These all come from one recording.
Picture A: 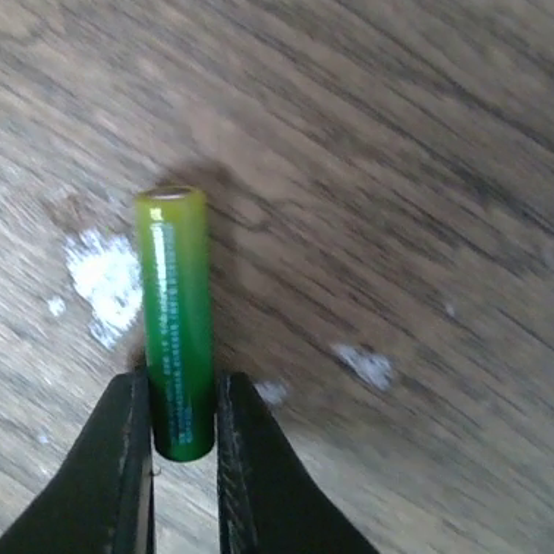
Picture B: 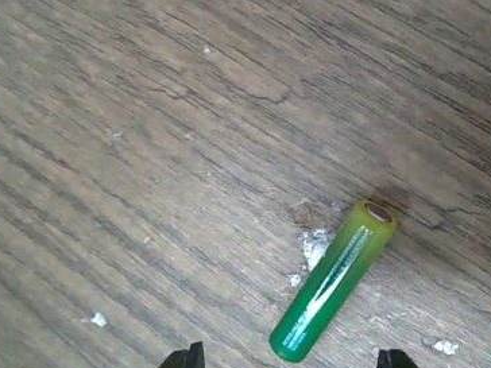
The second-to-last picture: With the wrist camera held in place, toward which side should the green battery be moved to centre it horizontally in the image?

Right

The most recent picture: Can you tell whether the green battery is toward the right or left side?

Right

